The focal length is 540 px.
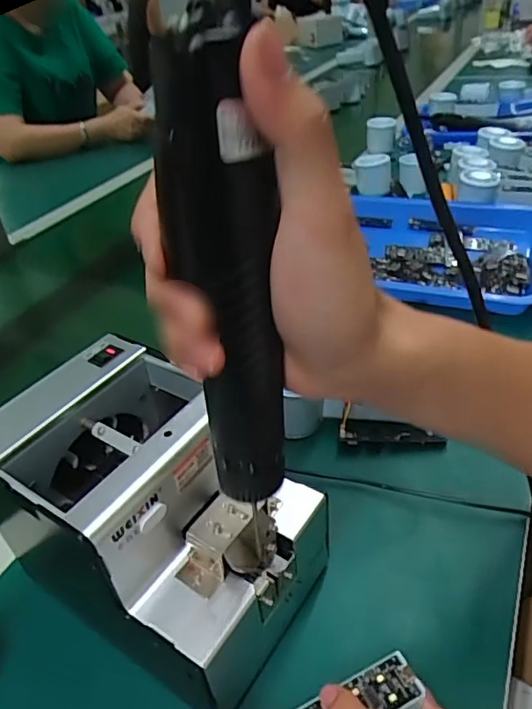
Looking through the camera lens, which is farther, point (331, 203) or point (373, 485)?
point (373, 485)

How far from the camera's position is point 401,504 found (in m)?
0.42

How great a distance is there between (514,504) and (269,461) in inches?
9.43

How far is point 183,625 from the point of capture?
0.29 meters

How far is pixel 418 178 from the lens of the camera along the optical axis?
924 millimetres

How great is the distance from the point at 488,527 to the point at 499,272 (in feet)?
1.17

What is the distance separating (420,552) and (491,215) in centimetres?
54.5

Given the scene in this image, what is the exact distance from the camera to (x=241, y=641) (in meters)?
0.33

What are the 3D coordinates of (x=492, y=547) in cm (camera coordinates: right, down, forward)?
(16.8, 14.3, 40.0)

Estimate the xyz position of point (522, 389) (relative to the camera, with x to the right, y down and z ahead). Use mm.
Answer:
(123, 17, 257)

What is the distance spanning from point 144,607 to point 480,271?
548 millimetres

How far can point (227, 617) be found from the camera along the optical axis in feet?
0.95

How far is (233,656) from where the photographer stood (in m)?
0.32

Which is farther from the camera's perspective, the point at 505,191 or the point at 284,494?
the point at 505,191

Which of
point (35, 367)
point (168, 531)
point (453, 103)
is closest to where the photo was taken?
point (168, 531)

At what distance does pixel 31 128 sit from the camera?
4.188ft

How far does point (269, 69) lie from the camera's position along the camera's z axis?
5.94 inches

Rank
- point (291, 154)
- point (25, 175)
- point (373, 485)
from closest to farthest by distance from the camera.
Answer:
point (291, 154)
point (373, 485)
point (25, 175)

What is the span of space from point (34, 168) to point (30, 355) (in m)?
0.80

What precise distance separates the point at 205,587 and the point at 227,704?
77 mm

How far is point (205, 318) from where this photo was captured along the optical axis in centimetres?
20.1

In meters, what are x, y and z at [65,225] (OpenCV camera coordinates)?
(-0.367, -0.237, 1.000)
